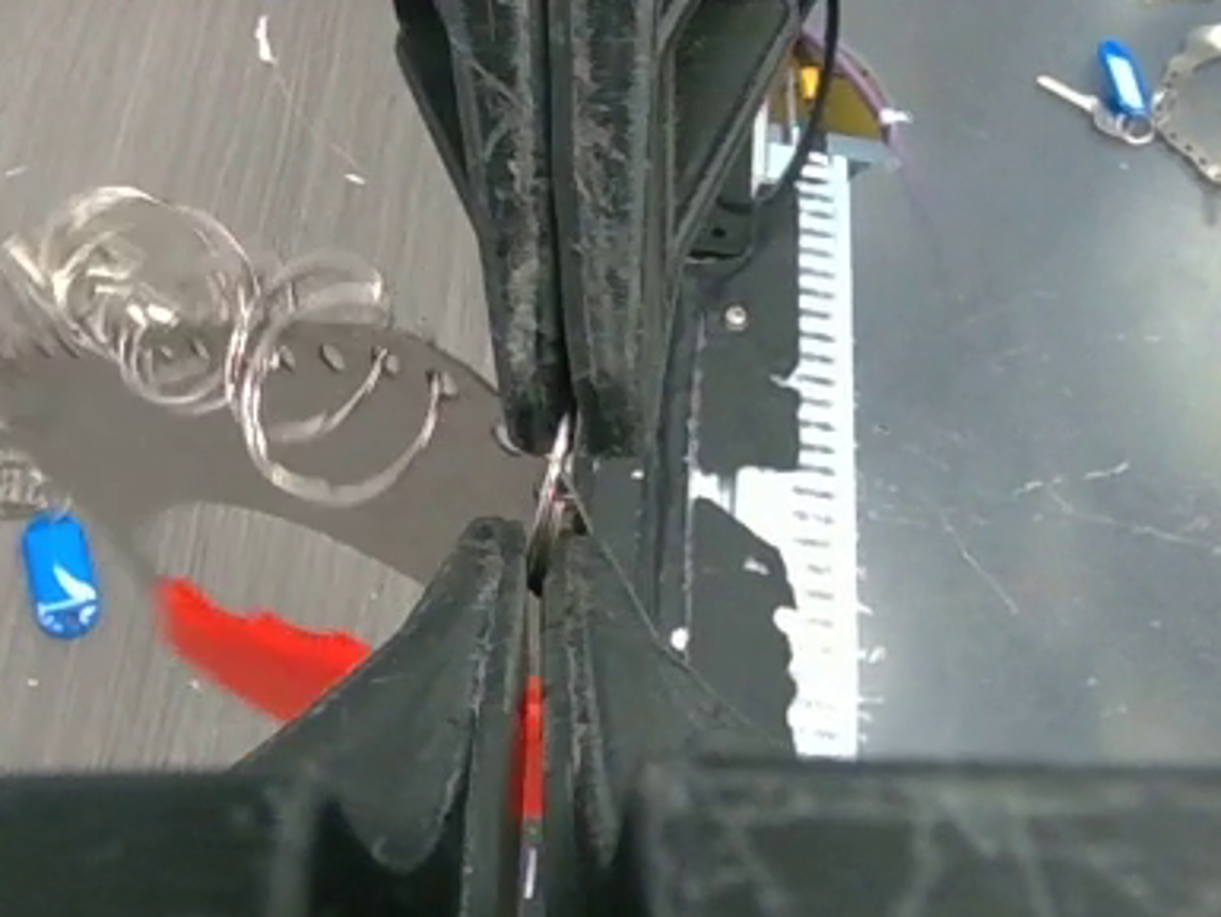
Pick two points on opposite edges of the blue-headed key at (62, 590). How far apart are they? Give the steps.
Real size ≈ 5.1 cm
Opposite edges: (47, 507), (72, 638)
Apparent size = √((72 − 47)² + (638 − 507)²) = 133 px
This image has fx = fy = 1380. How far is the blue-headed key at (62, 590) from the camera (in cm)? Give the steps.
Depth = focal length × real size ÷ apparent size = 1380 × 5.1 ÷ 133 = 52.9 cm
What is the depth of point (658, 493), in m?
0.550
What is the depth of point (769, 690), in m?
0.520
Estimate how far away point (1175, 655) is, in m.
0.548
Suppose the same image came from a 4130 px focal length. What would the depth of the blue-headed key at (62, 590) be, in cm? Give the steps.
Depth = focal length × real size ÷ apparent size = 4130 × 5.1 ÷ 133 = 158.4 cm
